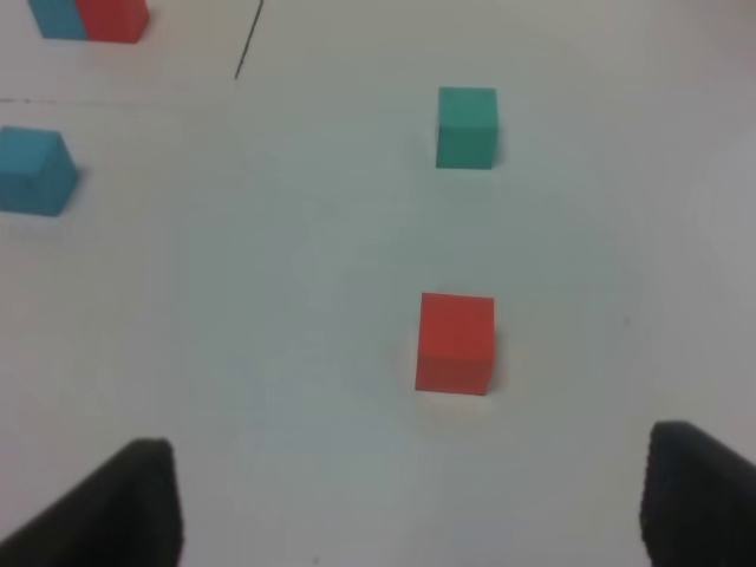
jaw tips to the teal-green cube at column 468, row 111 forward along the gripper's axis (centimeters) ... 41
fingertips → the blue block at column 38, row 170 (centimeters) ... 42
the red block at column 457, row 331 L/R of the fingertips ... right
